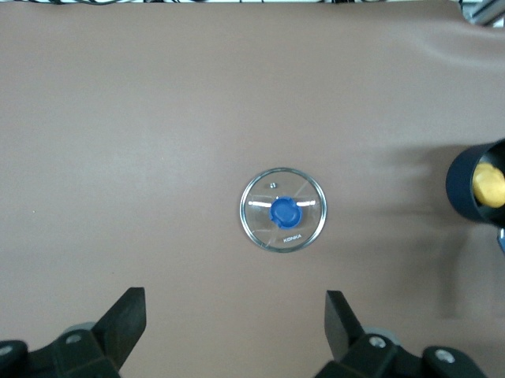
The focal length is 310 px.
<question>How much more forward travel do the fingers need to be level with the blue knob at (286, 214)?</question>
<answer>The approach-axis offset between the TCP and the blue knob at (286, 214) is 405 millimeters.</answer>
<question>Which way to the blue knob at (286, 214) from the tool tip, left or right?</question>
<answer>The blue knob at (286, 214) lies to the gripper's right.</answer>
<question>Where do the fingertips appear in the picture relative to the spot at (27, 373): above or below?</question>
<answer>In the picture, the fingertips are above the spot at (27, 373).</answer>
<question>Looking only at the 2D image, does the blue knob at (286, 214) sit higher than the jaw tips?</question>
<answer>Yes.</answer>
